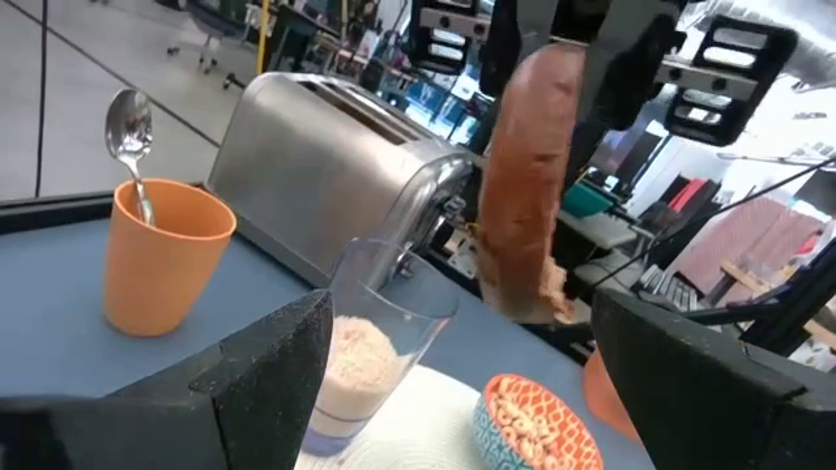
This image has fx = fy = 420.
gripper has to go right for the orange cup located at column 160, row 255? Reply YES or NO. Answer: NO
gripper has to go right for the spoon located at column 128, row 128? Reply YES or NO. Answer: NO
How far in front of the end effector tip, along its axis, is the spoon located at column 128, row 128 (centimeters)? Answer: 21.1 cm
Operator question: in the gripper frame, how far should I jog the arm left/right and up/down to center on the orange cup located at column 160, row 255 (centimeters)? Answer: left 19.5 cm; down 5.6 cm
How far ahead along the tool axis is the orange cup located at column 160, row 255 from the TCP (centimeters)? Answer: 17.8 cm
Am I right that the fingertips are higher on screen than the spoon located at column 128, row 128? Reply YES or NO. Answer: NO
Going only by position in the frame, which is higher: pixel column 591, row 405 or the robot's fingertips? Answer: the robot's fingertips
